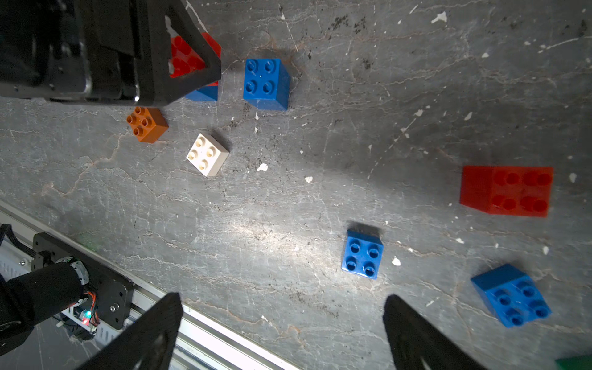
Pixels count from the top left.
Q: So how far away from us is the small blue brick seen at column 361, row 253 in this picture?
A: roughly 18.8 centimetres
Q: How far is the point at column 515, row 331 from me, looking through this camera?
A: roughly 18.0 centimetres
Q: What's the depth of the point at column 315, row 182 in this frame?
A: roughly 21.4 centimetres
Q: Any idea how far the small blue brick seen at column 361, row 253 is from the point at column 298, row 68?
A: roughly 17.7 centimetres
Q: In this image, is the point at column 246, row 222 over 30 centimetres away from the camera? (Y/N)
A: N
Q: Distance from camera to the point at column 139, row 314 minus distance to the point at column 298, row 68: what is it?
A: roughly 8.3 centimetres
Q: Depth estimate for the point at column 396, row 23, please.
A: roughly 18.4 centimetres
